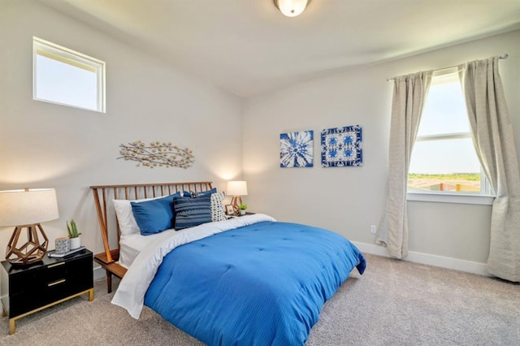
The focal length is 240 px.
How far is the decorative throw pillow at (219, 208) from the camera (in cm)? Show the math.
Edge pixels: (216, 192), (219, 221)
Actual span ≈ 37.2 cm
Span in pixels = √((219 - 216)² + (221 - 192)²) = 29 px
Depth = focal length × actual span / span in pixels = 240 × 37.2 / 29 = 307.9 cm
